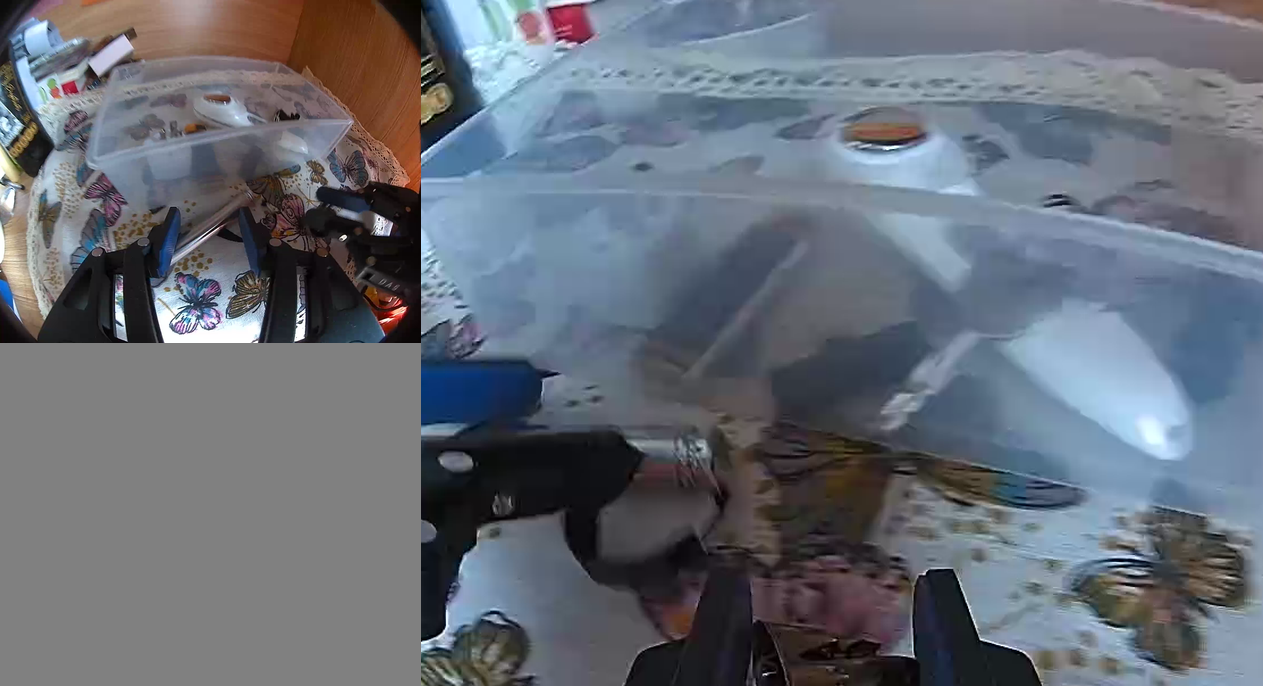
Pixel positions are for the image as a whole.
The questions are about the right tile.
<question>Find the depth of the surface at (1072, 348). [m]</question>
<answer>The camera is 0.125 metres from the surface at (1072, 348).</answer>
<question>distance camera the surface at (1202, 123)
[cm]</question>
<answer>Estimated at 27.7 centimetres.</answer>
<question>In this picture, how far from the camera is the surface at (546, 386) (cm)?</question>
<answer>It's 20.0 centimetres away.</answer>
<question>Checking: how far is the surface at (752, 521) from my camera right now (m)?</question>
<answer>0.157 metres, roughly.</answer>
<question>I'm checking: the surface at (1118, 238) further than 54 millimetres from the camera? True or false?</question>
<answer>true</answer>
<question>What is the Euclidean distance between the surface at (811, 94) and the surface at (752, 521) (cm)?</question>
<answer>They're about 23.5 centimetres apart.</answer>
